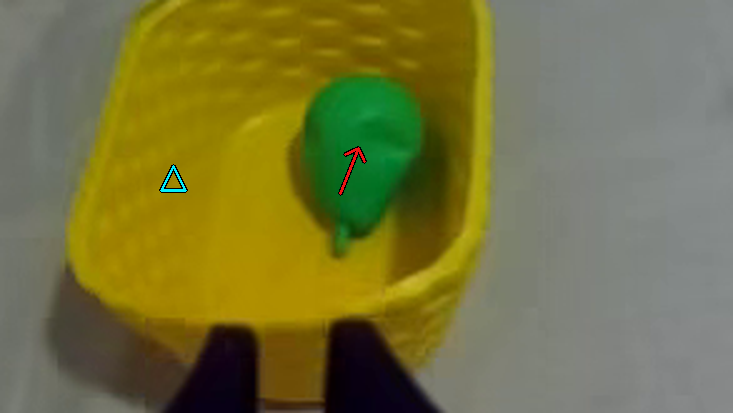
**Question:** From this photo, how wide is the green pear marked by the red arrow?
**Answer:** About 0.065 m.

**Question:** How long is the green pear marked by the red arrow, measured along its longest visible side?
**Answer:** About 0.092 m.

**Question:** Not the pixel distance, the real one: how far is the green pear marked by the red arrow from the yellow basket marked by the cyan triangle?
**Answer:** About 0.107 m.

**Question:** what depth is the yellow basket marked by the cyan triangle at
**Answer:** About 0.553 m.

